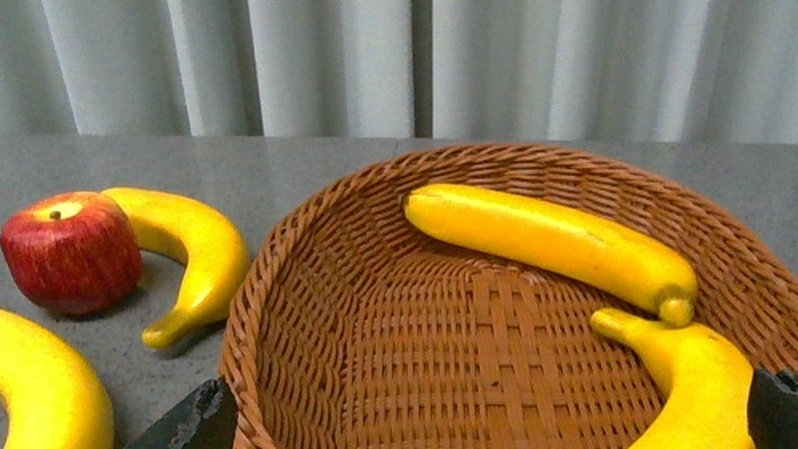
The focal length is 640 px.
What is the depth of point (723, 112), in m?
0.653
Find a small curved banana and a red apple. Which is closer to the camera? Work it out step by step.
Small curved banana: at (176, 227), depth ≈ 40.4 cm
Red apple: at (71, 251), depth ≈ 34.9 cm
Depths: 34.9 < 40.4
Answer: red apple
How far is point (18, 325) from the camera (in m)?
0.316
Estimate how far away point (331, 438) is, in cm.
27.8
